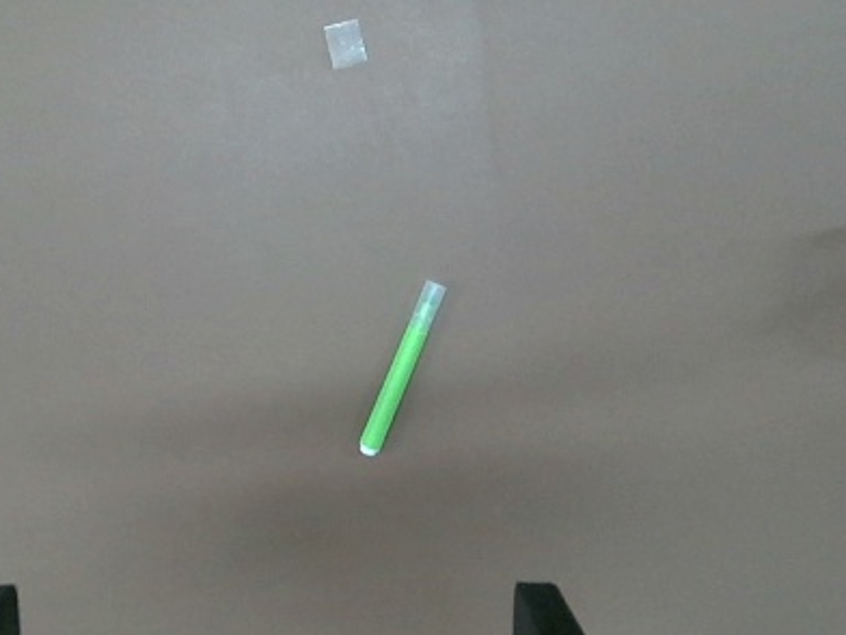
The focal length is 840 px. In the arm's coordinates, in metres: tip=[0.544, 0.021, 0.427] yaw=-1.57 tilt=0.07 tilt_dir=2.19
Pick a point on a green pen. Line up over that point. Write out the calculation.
Green pen: pixel (404, 363)
Going straight down, the gripper lands at: (341, 296)
Error right in the image ≈ 0.044 m
Error up in the image ≈ -0.047 m
Image right, in the arm's axes = (cos(yaw), sin(yaw)) = (cos(-1.57), sin(-1.57)) = (0.001, -1.000)
Image up, in the arm's axes = (-sin(yaw), cos(yaw)) = (1.000, 0.001)
Move = error right × image right + error up × image up = 0.044 × (0.001, -1.000) + (-0.047) × (1.000, 0.001) = (-0.047, -0.044) m
New position = tip + move = (0.544, 0.021) + (-0.047, -0.044) = (0.497, -0.023) m
Distance to move = √((-0.047)² + (-0.044)²) = 0.064 m
Lined up already (within 0.02 m)? 0.064 ≥ 0.02, so no
